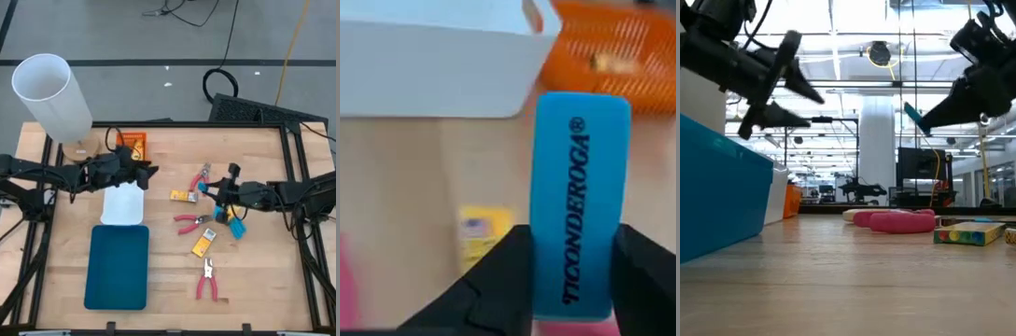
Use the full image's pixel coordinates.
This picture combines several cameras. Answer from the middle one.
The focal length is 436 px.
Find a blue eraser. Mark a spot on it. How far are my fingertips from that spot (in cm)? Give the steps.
Where the fingertips would meet: at (570, 240), depth ≈ 10.9 cm
Blue eraser: at (581, 203), depth ≈ 9.6 cm
Ahead = object depth - fingertip depth = 9.6 - 10.9 = -1.3 cm
Right of the fingertips ≈ 0.1 cm
Down from the fingertips ≈ -1.0 cm
Distance = √(ahead² + right² + down²) = √((-1.3)² + 0.1² + (-1.0)²) = 1.6 cm
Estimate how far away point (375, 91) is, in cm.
29.6
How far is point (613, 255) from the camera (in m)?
0.096
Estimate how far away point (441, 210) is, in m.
0.275
